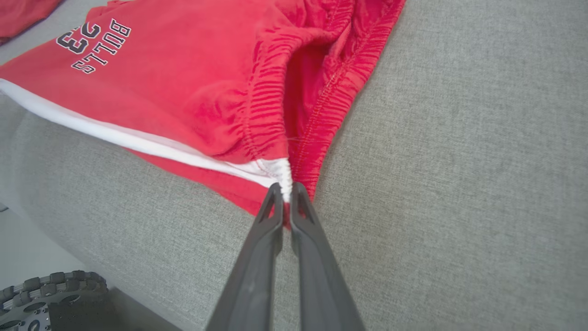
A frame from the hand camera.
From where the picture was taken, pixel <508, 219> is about 101 millimetres away.
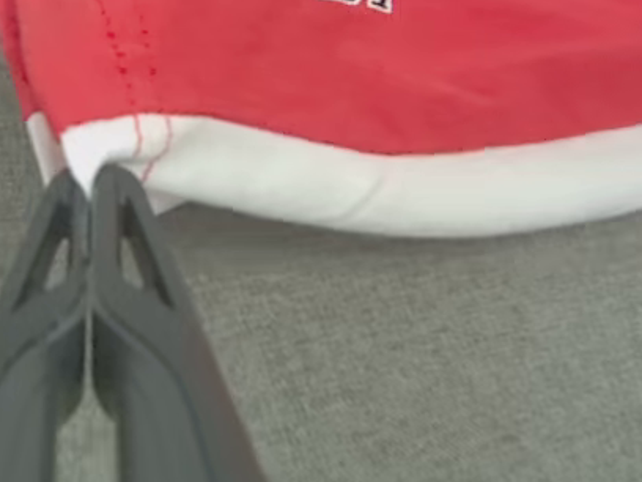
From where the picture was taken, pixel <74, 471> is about 115 millimetres away.
